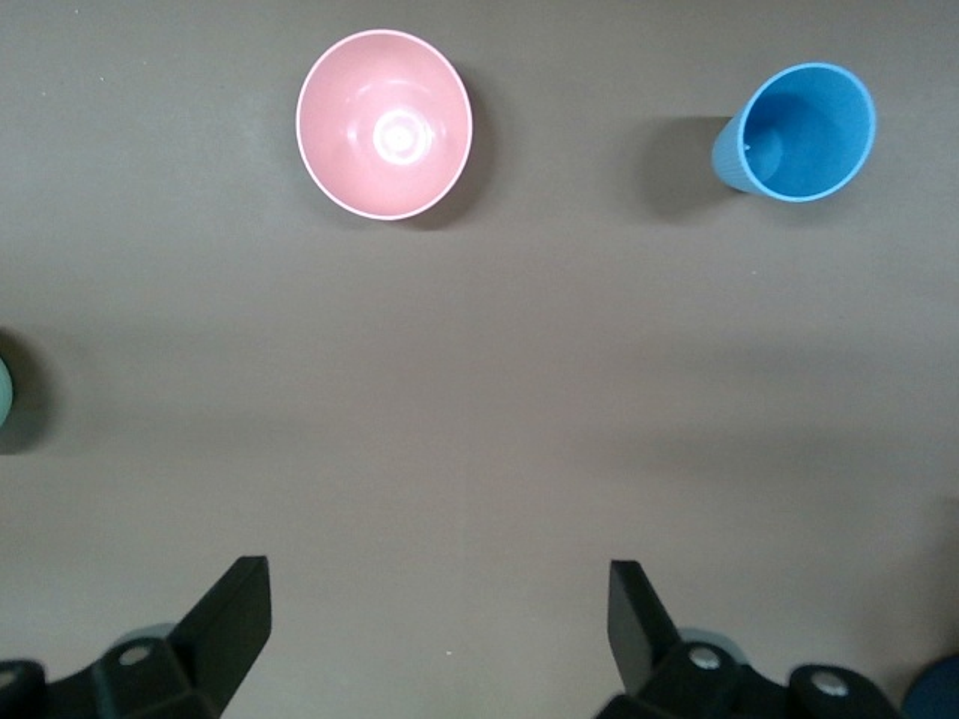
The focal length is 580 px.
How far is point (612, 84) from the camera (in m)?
0.464
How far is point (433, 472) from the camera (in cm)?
55.2
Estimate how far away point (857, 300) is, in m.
0.483
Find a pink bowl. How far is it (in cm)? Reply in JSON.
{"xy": [384, 119], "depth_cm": 47.4}
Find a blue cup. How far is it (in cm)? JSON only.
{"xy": [797, 141], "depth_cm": 43.3}
